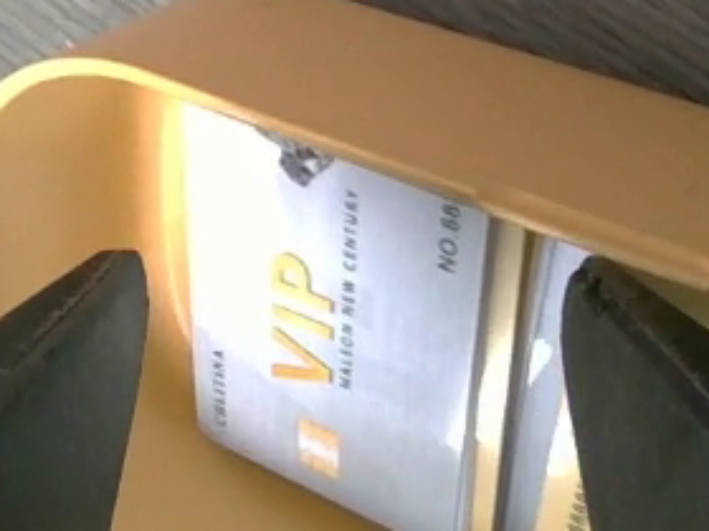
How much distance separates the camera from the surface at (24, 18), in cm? About 20.1cm.
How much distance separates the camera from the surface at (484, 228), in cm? About 15.1cm.
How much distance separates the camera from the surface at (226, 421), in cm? About 20.4cm.
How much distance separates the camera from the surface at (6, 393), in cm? About 9.7cm.
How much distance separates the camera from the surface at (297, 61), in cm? About 13.5cm.
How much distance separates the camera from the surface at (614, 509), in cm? About 12.3cm.
